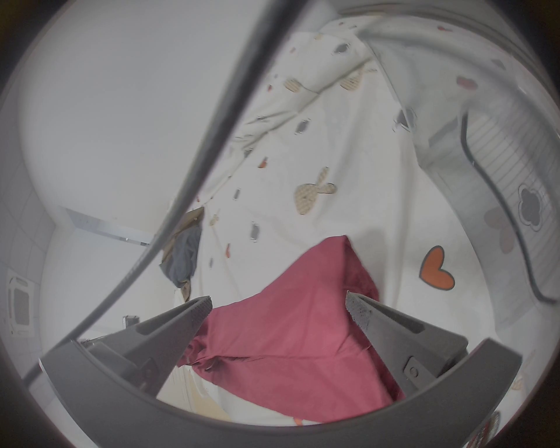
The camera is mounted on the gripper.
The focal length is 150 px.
(1) What's the depth to pixel (402,149)?
A. 14 cm
B. 5 cm
C. 7 cm
D. 10 cm
Solution: A. 14 cm
(2) Check which of pixel (209,274) and pixel (222,273) is farther from the camera.
A. pixel (209,274)
B. pixel (222,273)
Solution: A. pixel (209,274)
(3) How far is pixel (210,203) away from pixel (242,213)?
A. 39 cm
B. 76 cm
Solution: A. 39 cm
(4) Depth estimate for pixel (175,135), please.
A. 80 cm
B. 176 cm
Solution: A. 80 cm
